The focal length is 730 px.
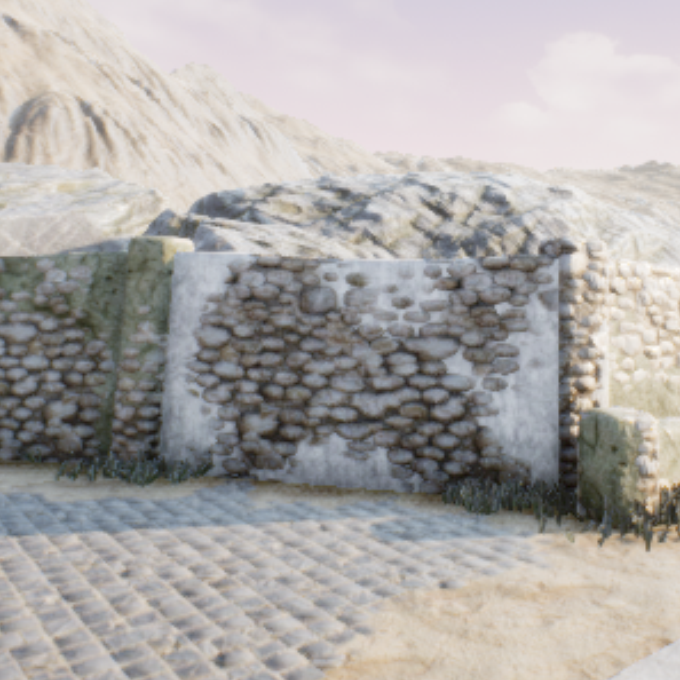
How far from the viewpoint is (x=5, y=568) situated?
305 inches

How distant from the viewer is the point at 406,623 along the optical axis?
6197 millimetres

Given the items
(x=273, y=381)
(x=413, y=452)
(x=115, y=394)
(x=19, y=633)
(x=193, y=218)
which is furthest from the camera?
(x=193, y=218)

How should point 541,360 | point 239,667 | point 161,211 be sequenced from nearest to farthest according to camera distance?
point 239,667 → point 541,360 → point 161,211

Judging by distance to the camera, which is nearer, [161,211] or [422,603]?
[422,603]

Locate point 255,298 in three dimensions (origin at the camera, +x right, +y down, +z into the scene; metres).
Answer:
(-1.10, -0.65, 10.60)

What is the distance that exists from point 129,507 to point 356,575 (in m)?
3.48

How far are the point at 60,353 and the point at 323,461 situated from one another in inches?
172

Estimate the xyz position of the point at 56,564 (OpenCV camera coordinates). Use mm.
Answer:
(-2472, 1907, 7821)

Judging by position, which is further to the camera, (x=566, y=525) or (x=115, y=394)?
(x=115, y=394)

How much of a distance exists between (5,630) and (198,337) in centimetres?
499

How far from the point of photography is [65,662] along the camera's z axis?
5.92m

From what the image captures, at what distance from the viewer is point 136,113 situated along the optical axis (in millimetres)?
52842

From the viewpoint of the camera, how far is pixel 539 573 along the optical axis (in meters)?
7.05

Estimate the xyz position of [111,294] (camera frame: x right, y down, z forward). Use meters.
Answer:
(-3.22, -0.79, 11.48)

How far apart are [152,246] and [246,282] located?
1511 millimetres

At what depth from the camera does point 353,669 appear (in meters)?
5.57

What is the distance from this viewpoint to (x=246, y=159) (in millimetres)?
74076

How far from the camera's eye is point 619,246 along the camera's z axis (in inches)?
729

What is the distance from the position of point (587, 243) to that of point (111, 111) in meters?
47.1

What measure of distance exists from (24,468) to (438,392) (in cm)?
598

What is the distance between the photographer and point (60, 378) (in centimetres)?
1187

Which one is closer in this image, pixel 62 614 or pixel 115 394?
pixel 62 614
